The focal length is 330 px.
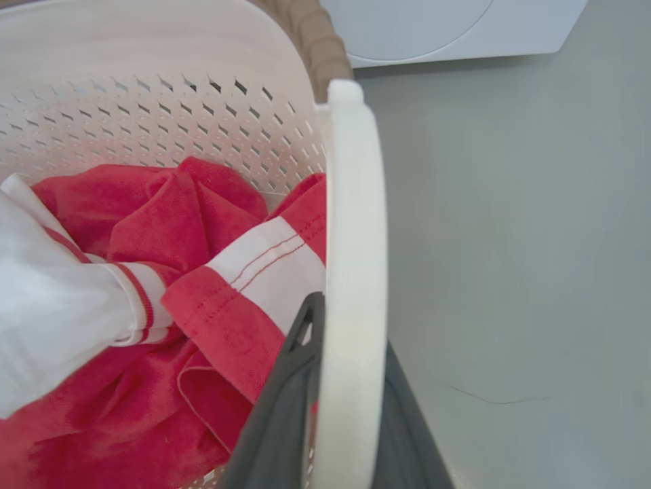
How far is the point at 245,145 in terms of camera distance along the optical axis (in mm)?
186

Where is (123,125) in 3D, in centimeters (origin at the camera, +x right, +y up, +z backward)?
(-11.1, 6.5, -18.3)

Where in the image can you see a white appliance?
(453,26)

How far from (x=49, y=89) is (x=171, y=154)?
6.3 cm

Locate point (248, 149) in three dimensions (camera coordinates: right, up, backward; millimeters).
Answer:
(-43, 53, -188)

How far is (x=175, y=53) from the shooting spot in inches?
5.68

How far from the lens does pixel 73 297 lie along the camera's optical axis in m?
0.13

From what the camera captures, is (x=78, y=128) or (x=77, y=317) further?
(x=78, y=128)

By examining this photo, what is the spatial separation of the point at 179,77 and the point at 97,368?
0.443ft

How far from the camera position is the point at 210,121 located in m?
0.18

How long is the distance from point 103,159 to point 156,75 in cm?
7.6

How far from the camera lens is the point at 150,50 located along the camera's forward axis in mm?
144

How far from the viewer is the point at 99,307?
0.434 ft

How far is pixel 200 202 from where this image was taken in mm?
186

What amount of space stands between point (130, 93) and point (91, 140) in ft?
0.15

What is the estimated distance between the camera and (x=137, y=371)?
0.487 feet
